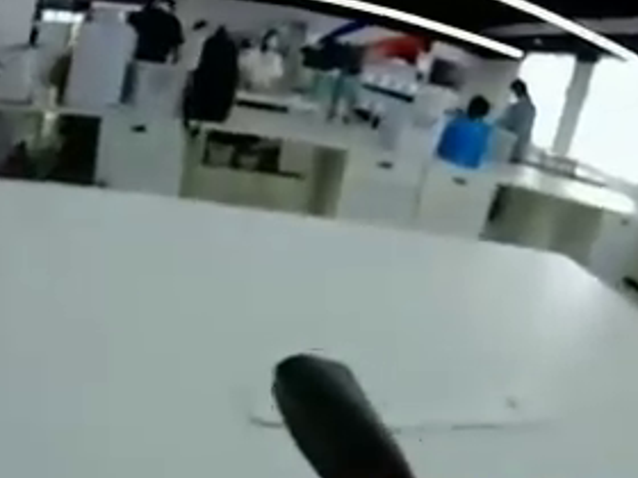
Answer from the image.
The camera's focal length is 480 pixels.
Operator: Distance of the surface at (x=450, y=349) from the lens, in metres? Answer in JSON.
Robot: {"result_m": 0.532}
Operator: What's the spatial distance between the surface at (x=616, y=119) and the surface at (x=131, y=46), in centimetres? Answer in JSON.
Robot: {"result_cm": 473.6}
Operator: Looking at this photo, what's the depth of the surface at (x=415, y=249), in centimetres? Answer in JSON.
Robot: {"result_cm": 87.0}
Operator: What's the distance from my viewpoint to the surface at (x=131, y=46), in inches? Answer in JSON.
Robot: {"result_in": 81.0}
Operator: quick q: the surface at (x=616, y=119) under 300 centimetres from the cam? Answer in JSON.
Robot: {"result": false}
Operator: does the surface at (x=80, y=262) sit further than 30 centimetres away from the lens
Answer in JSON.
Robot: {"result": true}
